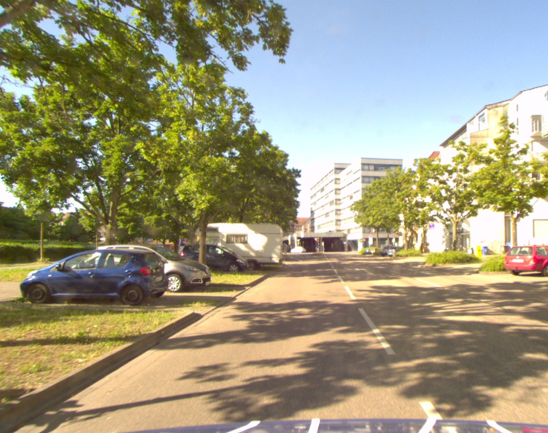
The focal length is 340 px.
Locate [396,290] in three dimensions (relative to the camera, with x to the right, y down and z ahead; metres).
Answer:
(4.47, 2.69, 11.74)

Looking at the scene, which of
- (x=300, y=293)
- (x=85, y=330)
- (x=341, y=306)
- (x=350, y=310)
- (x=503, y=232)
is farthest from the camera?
(x=503, y=232)

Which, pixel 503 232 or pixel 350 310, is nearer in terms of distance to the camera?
pixel 350 310

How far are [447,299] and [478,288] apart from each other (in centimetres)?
348

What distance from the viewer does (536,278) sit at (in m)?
14.0

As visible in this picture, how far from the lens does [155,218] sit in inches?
1385

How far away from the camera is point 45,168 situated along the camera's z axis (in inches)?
643

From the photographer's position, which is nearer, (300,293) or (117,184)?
(300,293)

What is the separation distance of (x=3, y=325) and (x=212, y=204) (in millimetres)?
7429

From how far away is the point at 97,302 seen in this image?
30.0 feet

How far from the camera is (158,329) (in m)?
6.93

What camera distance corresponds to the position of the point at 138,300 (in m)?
9.14

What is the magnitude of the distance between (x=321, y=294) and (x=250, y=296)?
2477 mm

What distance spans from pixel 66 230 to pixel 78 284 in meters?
77.7

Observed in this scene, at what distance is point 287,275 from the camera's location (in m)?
19.4

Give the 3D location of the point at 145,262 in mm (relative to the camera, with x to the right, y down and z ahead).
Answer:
(-3393, 1287, 9714)

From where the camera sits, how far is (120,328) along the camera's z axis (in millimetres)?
6960

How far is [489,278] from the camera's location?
14881mm

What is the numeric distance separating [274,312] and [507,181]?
634 inches

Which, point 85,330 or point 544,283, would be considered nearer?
point 85,330

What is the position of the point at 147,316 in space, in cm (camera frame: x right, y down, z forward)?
(-286, 234, 814)

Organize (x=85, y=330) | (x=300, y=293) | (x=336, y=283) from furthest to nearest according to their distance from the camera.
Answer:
(x=336, y=283) > (x=300, y=293) > (x=85, y=330)

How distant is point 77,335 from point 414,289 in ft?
34.4
